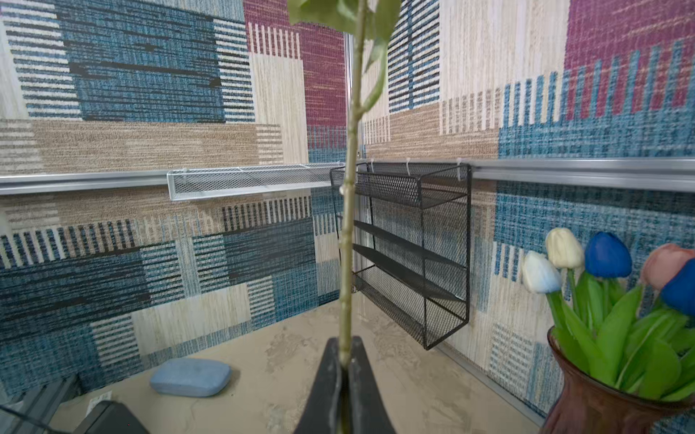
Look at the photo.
Q1. Side of the long leaf at (614, 330) with respect to the end effector: left or right? Reply in plain English.
A1. right

Q2. How much does the wrist need to advance for the fingertips to be even with the long leaf at (614, 330)? In centimeters, please. Reply in plain English.
A2. 10.5cm from the fingertips.

